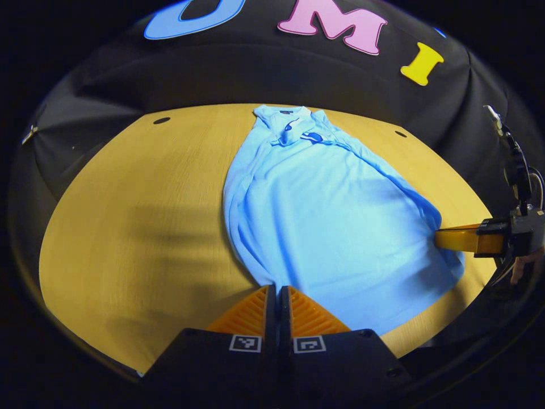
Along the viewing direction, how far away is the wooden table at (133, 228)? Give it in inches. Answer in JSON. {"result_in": 6.5}
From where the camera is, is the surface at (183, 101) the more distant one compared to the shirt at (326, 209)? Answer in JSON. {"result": true}
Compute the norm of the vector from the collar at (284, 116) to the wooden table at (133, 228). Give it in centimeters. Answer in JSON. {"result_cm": 42.8}
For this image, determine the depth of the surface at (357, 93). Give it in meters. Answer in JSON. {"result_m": 0.486}
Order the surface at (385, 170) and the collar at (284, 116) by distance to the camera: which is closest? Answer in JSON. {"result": "surface at (385, 170)"}
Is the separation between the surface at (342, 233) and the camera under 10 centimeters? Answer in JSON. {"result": false}
